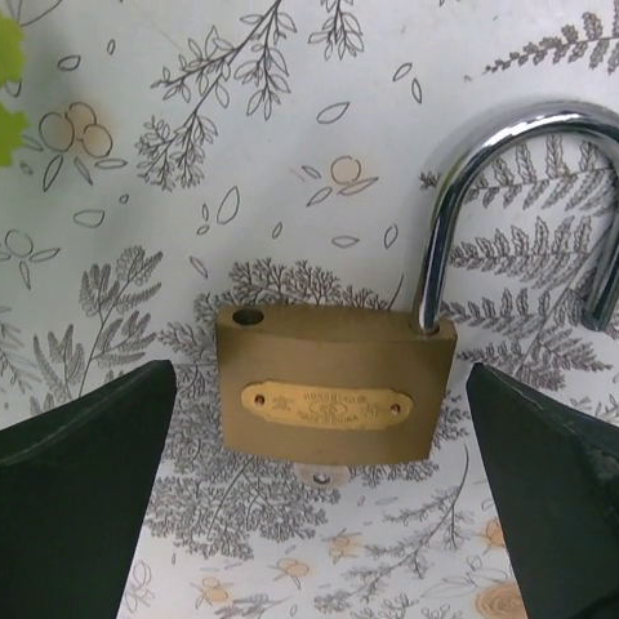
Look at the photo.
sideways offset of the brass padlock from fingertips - 0.2 centimetres to the right.
